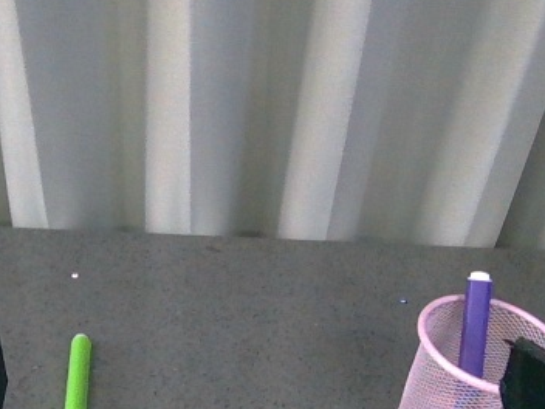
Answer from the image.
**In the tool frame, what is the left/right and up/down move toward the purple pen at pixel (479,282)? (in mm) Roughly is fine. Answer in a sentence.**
You'd move 181 millimeters right and 161 millimeters down.

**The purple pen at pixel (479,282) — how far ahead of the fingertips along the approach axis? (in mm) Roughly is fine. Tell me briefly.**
Roughly 257 millimeters.

